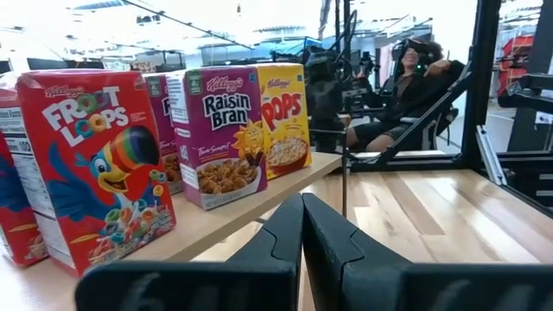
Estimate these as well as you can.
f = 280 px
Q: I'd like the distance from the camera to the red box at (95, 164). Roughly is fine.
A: That's 17 centimeters.
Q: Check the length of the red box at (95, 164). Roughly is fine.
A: Looks like 12 centimeters.
